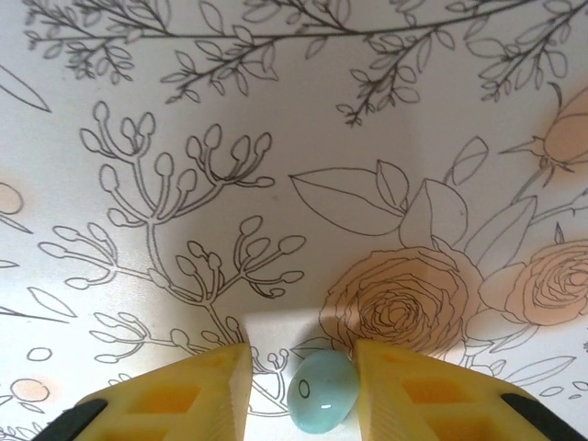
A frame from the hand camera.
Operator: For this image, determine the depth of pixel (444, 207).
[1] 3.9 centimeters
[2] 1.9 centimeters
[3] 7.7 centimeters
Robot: 3
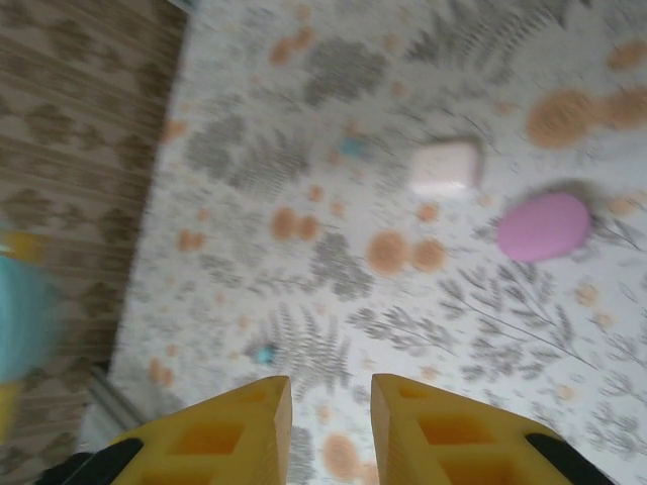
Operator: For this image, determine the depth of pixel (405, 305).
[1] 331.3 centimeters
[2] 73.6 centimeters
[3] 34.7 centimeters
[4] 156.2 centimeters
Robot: 3
